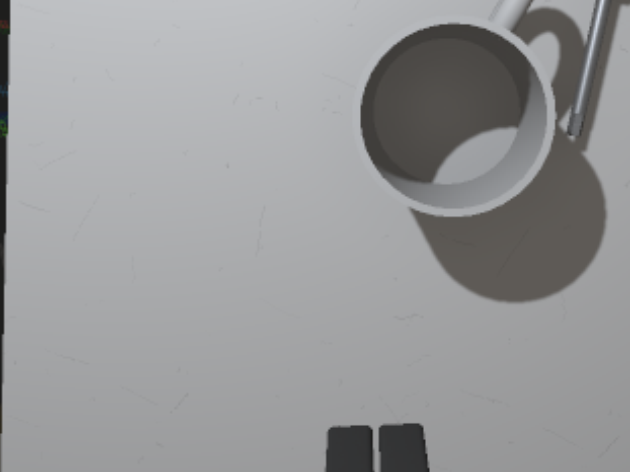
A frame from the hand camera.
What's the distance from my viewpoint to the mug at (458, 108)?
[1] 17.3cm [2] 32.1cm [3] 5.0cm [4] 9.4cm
2
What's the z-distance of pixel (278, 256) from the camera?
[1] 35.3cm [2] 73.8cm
1
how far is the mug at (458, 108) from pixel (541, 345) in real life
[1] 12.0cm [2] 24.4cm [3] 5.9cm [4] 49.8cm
1
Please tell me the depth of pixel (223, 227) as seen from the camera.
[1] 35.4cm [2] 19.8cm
1
